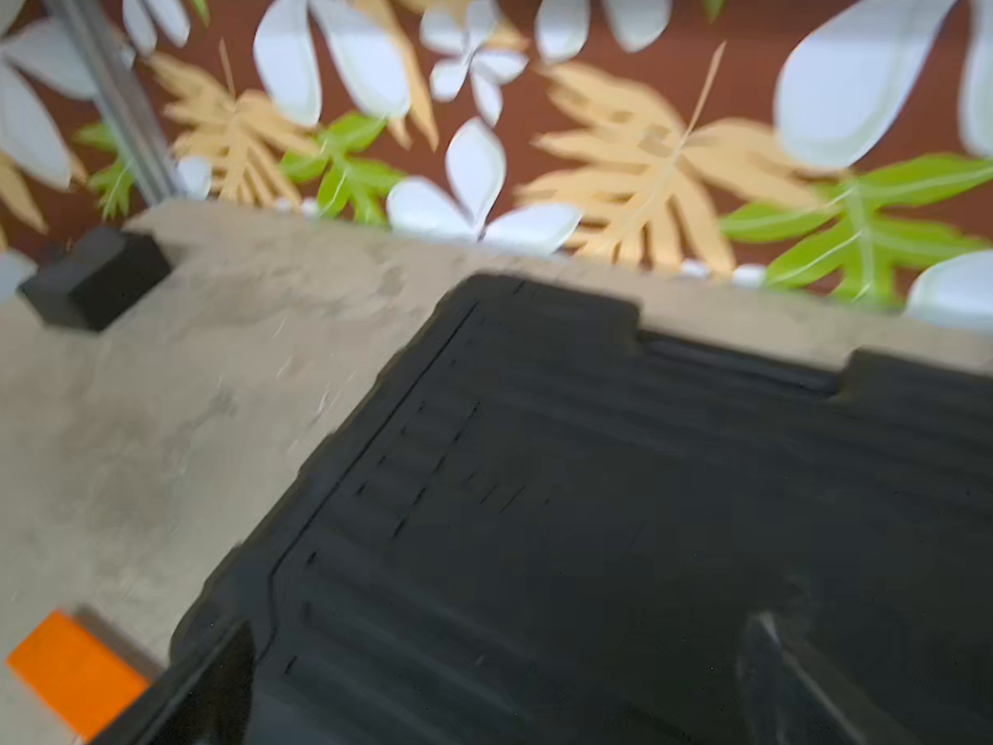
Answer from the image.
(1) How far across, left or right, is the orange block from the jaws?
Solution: 21.0 centimetres left
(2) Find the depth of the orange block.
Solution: 27.1 centimetres
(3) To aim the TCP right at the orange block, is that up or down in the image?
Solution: down
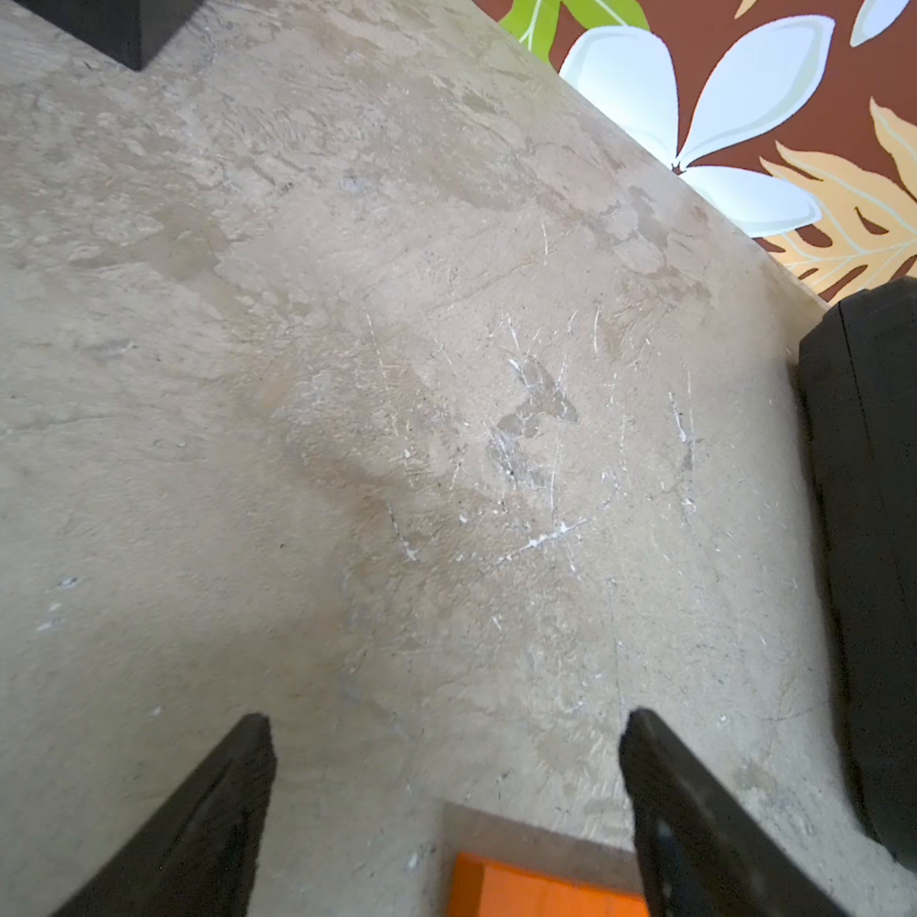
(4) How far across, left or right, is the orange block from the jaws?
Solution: 0.9 centimetres right
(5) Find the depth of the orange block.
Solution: 12.1 centimetres
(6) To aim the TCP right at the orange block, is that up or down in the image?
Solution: down
